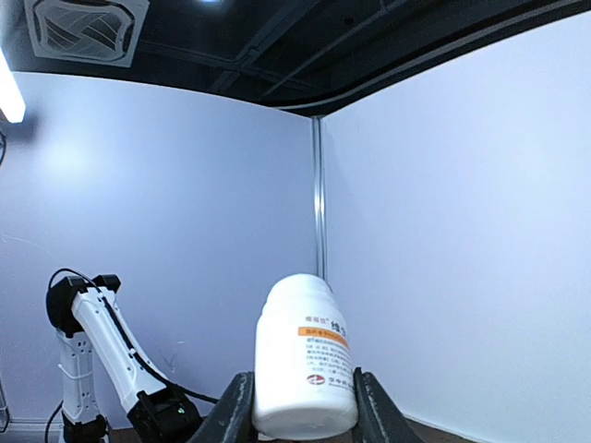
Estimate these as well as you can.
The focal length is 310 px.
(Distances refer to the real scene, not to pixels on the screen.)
[INFO] range the spot at (x=148, y=341) to the spot at (x=296, y=67): 3208 mm
[INFO] farther of the spot at (x=296, y=67) and the spot at (x=535, y=135): the spot at (x=296, y=67)
[INFO] nearer of the spot at (x=315, y=353) and the spot at (x=545, y=125): the spot at (x=315, y=353)
[INFO] the spot at (x=148, y=341) depth from viewpoint: 716 mm
[INFO] sensor-to-spot at (x=371, y=334) distance: 871 mm
[INFO] depth at the spot at (x=102, y=188): 682 mm
